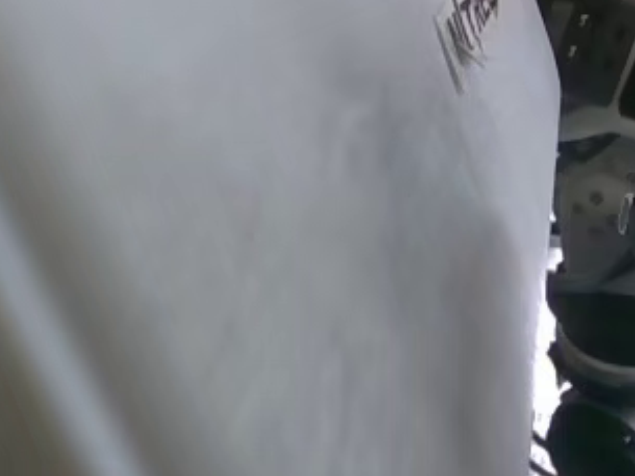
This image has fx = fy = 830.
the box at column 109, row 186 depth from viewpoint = 5.8 centimetres
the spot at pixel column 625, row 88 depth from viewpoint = 25.3 centimetres
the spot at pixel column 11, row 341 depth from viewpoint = 5.1 centimetres
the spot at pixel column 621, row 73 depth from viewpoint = 25.7 centimetres
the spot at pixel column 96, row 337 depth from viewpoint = 5.5 centimetres
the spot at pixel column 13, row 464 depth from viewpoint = 5.2 centimetres
